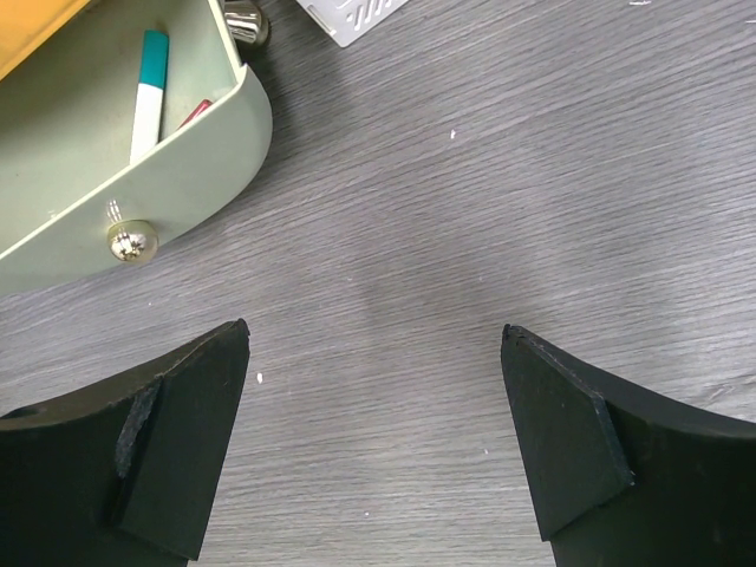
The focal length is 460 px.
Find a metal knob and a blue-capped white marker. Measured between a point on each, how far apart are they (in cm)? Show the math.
Metal knob: pixel (132, 239), depth ≈ 22.2 cm
Blue-capped white marker: pixel (145, 136), depth ≈ 26.0 cm
Difference across the image ≈ 6.3 cm
Depth difference = 26.0 − 22.2 = 3.8 cm
Straight-line distance = √(difference across the image² + depth difference²) = √(6.3² + 3.8²) = 7.4 cm
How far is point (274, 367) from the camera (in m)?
0.27
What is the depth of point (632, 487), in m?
0.07
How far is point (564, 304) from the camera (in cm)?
21.1
